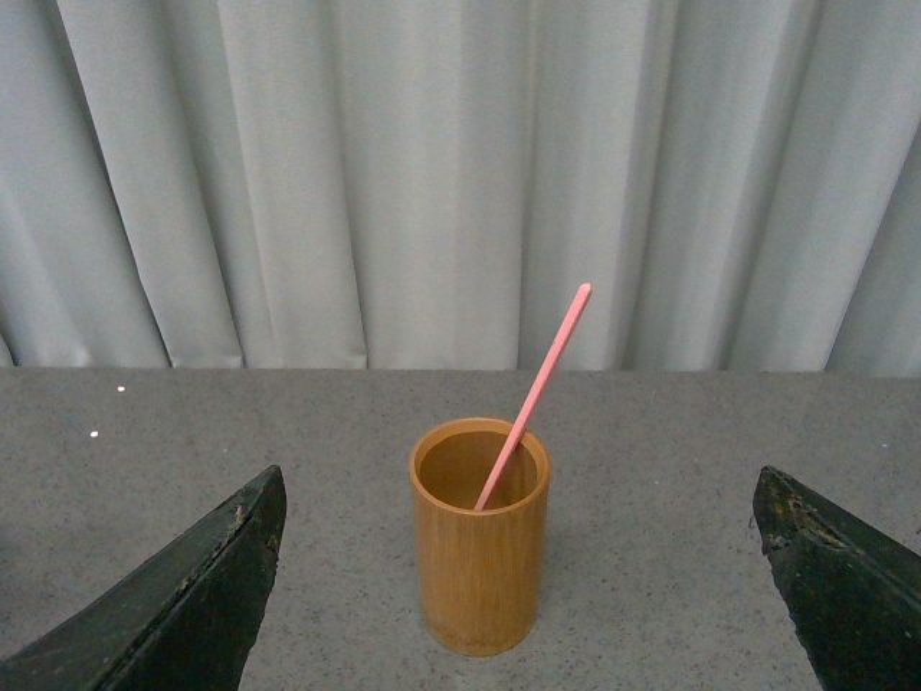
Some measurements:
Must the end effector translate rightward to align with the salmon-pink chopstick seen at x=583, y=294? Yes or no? yes
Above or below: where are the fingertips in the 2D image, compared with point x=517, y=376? The fingertips appear below point x=517, y=376 in the 2D image.
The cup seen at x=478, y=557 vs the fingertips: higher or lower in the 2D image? In the 2D image, the cup seen at x=478, y=557 appears lower than the fingertips.
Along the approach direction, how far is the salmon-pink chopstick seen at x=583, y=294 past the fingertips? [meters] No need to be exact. The gripper's remaining advance to be level with the salmon-pink chopstick seen at x=583, y=294 is 0.22 m.
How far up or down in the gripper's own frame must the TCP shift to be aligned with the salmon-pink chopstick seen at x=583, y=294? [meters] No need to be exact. The gripper's vertical error to the salmon-pink chopstick seen at x=583, y=294, expressed in its own frame, is 0.06 m down.
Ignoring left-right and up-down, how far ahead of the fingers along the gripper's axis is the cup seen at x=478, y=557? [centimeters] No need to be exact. The remaining forward travel before the fingers are even with the cup seen at x=478, y=557 is 14 cm.
